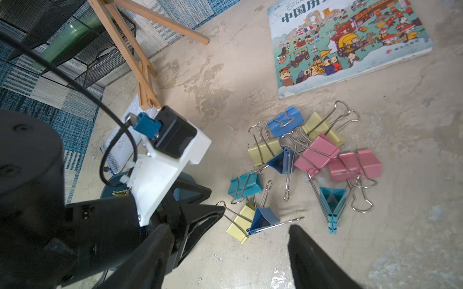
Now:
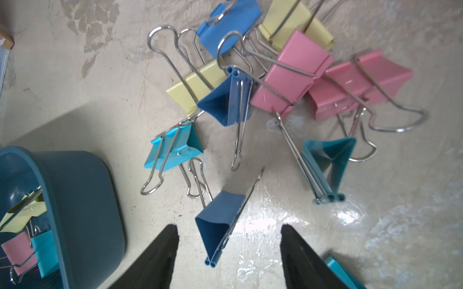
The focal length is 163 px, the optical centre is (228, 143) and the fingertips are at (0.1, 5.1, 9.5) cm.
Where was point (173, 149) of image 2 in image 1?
[247, 184]
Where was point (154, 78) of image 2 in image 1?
[238, 141]
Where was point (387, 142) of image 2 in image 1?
[380, 203]
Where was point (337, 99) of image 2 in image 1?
[341, 170]
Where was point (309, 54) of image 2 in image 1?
[327, 146]
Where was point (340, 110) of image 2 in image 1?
[347, 177]
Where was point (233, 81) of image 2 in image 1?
[285, 153]
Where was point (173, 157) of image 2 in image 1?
[248, 189]
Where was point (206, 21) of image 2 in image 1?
[273, 119]
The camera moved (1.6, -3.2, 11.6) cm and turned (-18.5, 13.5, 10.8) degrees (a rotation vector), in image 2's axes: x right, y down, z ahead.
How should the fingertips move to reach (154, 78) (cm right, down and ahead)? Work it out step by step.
In image 1: (238, 141)
Lens distortion: small
Without the rotation = (238, 141) rotated by (18.5, -13.5, -10.8) degrees = (193, 88)
Parallax in x = 193 − 154 = 39 px
Pixels from centre = 193 − 228 = -35 px
Depth = (focal length × move right − pixels from centre × move ahead) ÷ parallax = (163 × 1.6 − (-35) × 11.6) ÷ 39 = (260.8 − (-406)) ÷ 39 = 666.8 ÷ 39 = 17.1 cm
Right of the camera ≈ -7.8 cm
Down from the camera ≈ -6.3 cm
From the fingertips = (right, down, depth) − fingertips = (-7.8, -6.3, 17.1) − (0.1, 5.1, 9.5) = (-7.9, -11.4, 7.6) cm
Would closing now pinch that exact spot? no
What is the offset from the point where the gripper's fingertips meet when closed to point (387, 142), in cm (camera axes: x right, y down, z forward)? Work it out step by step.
In image 1: (380, 203)
Lens distortion: small
Without the rotation = (380, 203) rotated by (18.5, -13.5, -10.8) degrees = (319, 123)
Parallax in x = 319 − 387 = -68 px
Pixels from centre = 319 − 228 = 91 px
Depth = (focal length × move right − pixels from centre × move ahead) ÷ parallax = (163 × 1.6 − 91 × 11.6) ÷ (-68) = (260.8 − 1055.6) ÷ (-68) = -794.8 ÷ (-68) = 11.7 cm
Right of the camera = (x − centre x) × depth ÷ focal length = (387 − 228) × 11.7 ÷ 163 = 11.4 cm
Down from the camera = (y − centre y) × depth ÷ focal length = (142 − 143) × 11.7 ÷ 163 = -0.1 cm
From the fingertips = (right, down, depth) − fingertips = (11.4, -0.1, 11.7) − (0.1, 5.1, 9.5) = (11.3, -5.2, 2.2) cm
Would closing now pinch that exact spot? no
